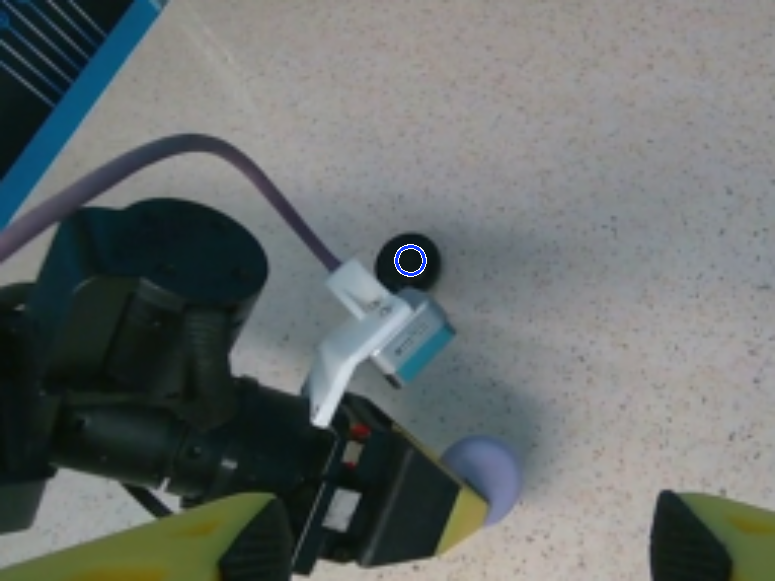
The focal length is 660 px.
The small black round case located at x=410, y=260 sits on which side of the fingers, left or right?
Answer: left
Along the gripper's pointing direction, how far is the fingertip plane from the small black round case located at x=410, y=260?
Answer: around 36.4 cm
